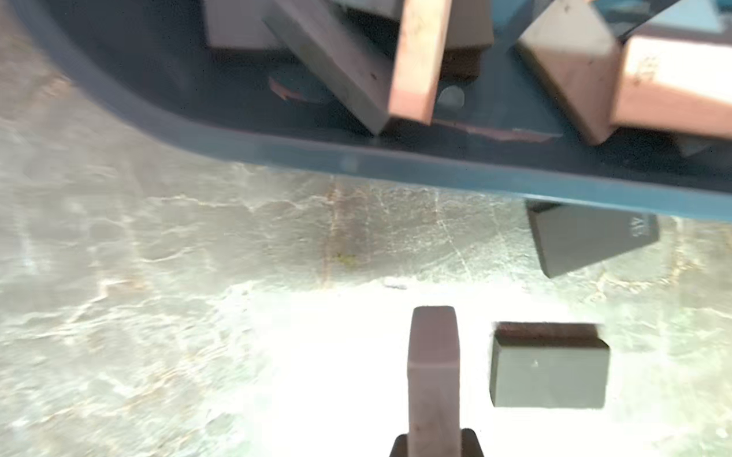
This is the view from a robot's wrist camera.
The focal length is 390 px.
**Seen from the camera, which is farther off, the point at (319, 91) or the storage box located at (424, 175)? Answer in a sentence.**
Between the point at (319, 91) and the storage box located at (424, 175), the greater distance from the camera belongs to the point at (319, 91).

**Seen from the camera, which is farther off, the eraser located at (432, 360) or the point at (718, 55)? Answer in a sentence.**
Between the eraser located at (432, 360) and the point at (718, 55), the greater distance from the camera belongs to the point at (718, 55).

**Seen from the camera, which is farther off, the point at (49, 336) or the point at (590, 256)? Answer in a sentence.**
Between the point at (49, 336) and the point at (590, 256), the greater distance from the camera belongs to the point at (49, 336).

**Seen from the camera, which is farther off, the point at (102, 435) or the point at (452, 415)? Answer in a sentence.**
Between the point at (102, 435) and the point at (452, 415), the greater distance from the camera belongs to the point at (102, 435).

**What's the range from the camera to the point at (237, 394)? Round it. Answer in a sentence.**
From the lens, the point at (237, 394) is about 0.16 meters away.

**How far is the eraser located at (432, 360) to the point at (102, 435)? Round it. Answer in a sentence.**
A string stretched from the eraser located at (432, 360) to the point at (102, 435) would measure 0.16 meters.

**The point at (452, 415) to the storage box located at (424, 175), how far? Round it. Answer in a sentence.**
The distance separating the point at (452, 415) and the storage box located at (424, 175) is roughly 0.04 meters.

